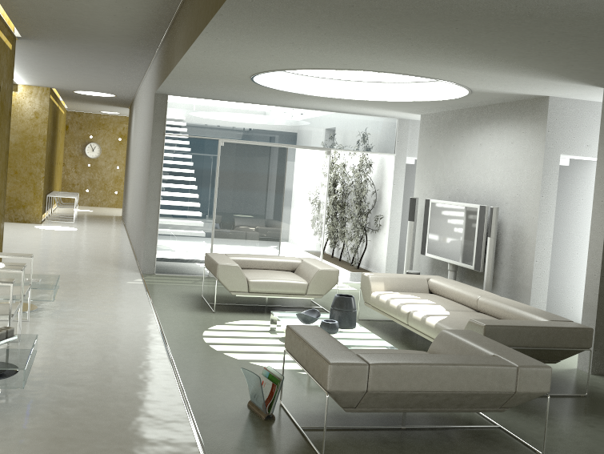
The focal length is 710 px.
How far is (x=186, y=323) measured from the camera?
7.45 m

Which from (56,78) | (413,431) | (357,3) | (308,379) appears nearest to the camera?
(357,3)

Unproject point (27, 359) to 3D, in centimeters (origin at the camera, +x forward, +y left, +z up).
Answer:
(460, 180, -87)

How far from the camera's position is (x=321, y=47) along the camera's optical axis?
578 cm

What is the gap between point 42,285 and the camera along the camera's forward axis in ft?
23.8

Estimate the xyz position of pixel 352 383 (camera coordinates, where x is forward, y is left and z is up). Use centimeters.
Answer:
(419, -29, -91)

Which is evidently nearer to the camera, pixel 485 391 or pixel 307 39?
pixel 485 391

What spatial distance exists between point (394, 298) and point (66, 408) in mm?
3968

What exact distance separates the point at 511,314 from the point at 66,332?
416 cm

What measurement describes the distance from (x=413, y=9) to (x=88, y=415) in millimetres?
3264

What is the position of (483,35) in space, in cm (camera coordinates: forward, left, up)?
(491, -125, 132)

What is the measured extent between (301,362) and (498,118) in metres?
5.07

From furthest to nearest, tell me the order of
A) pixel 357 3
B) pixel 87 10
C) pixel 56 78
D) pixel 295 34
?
pixel 56 78, pixel 87 10, pixel 295 34, pixel 357 3

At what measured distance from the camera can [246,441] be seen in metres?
4.37

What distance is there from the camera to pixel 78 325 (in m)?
6.94

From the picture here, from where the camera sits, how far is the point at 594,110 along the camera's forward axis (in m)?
7.83

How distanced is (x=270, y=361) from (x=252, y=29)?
2847mm

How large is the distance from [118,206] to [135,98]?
28.1 feet

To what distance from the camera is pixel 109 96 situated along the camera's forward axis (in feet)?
58.5

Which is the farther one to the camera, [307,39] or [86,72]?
[86,72]

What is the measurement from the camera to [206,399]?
16.6 ft

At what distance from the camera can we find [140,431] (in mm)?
4353

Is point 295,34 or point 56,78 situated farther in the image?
point 56,78
